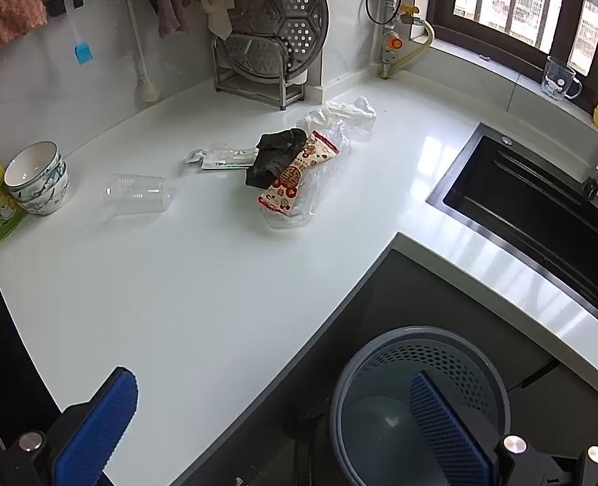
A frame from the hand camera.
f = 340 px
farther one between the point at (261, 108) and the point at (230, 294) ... The point at (261, 108).
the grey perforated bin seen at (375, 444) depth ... 58.0cm.
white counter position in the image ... (175, 292)
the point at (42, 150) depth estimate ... 48.4cm.
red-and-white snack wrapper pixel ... (299, 171)
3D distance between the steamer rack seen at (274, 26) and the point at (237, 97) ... 21.9cm.
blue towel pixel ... Blue towel not visible.
